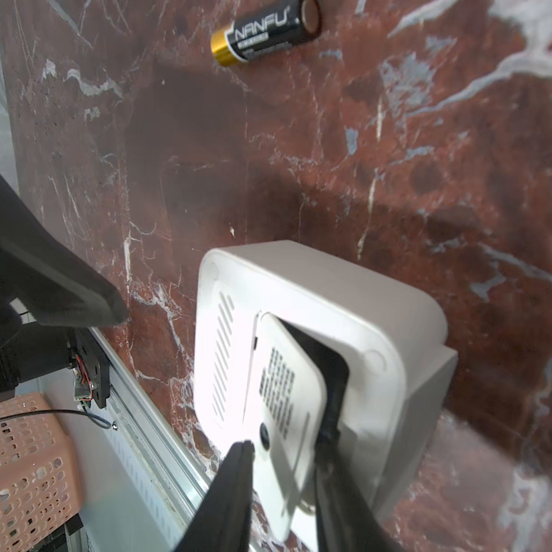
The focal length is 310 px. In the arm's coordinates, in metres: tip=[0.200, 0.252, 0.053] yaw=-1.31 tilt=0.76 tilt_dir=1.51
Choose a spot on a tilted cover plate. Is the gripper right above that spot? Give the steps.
Tilted cover plate: pixel (281, 397)
Going straight down, the gripper lands at: (283, 454)
Error right in the picture ≈ -0.003 m
Error up in the picture ≈ 0.015 m
Picture right, in the arm's axes = (cos(yaw), sin(yaw)) = (cos(-1.31), sin(-1.31)) = (0.258, -0.966)
Picture up, in the arm's axes = (-sin(yaw), cos(yaw)) = (0.966, 0.258)
Move = error right × picture right + error up × picture up = -0.003 × (0.258, -0.966) + 0.015 × (0.966, 0.258) = (0.014, 0.007) m
Target = tip + move = (0.200, 0.252) + (0.014, 0.007) = (0.214, 0.259) m
Distance to move = √(0.014² + 0.007²) = 0.016 m
Lined up (within 0.02 m)? 0.016 < 0.02, so yes
